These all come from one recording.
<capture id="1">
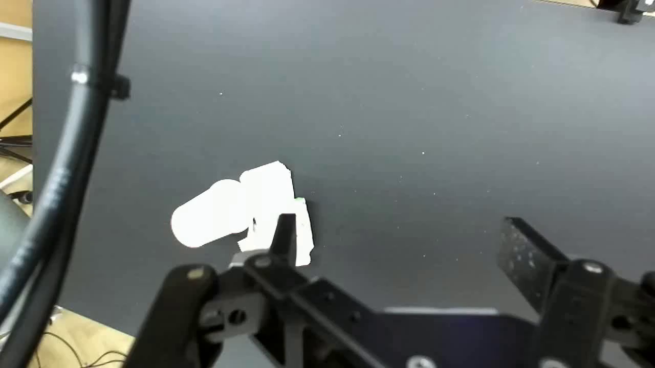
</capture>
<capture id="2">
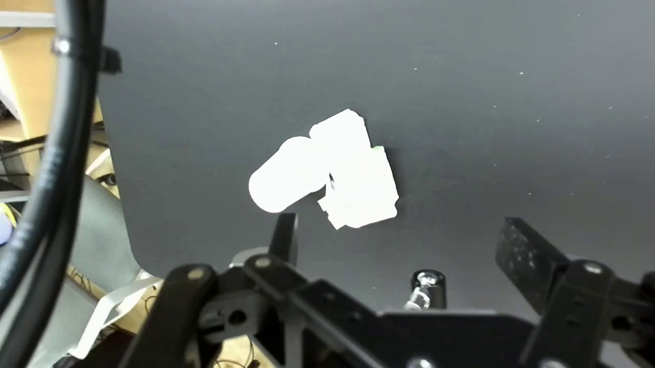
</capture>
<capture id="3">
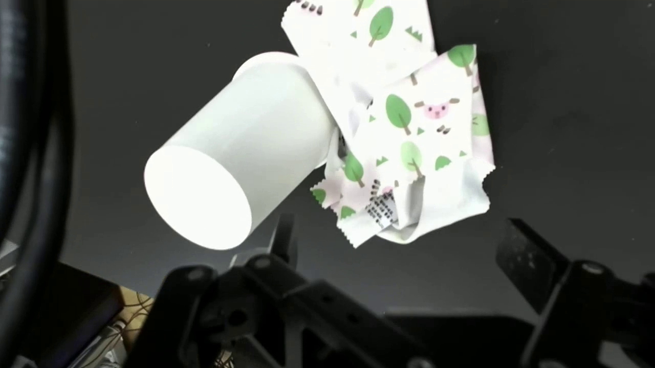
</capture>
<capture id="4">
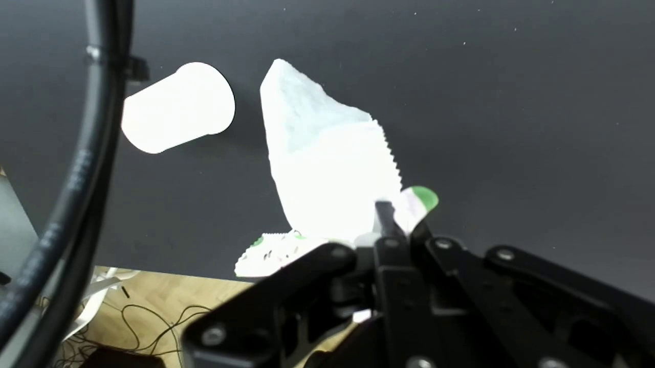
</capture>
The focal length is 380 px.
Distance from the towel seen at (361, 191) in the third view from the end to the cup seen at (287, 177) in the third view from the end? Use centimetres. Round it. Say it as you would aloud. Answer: eleven centimetres
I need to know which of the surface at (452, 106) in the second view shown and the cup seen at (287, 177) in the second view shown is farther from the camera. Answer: the cup seen at (287, 177) in the second view shown
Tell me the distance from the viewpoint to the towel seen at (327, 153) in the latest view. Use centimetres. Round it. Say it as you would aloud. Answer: eighteen centimetres
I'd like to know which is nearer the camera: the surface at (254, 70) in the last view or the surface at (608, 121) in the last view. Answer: the surface at (608, 121) in the last view
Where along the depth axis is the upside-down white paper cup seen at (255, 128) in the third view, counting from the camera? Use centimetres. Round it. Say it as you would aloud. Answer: twenty-one centimetres
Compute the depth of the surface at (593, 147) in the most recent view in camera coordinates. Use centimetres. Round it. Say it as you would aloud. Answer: thirty-eight centimetres
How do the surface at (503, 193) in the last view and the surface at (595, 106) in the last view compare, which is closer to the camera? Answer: the surface at (595, 106) in the last view
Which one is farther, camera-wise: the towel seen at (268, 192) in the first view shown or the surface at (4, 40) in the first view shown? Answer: the surface at (4, 40) in the first view shown
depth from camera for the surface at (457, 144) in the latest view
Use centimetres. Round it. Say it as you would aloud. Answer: forty-two centimetres
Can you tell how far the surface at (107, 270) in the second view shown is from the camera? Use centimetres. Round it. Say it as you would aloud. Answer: one hundred forty-three centimetres
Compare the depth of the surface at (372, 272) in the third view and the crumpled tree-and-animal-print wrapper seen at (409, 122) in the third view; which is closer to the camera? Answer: the crumpled tree-and-animal-print wrapper seen at (409, 122) in the third view
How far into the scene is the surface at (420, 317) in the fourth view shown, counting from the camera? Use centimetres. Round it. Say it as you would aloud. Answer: eight centimetres
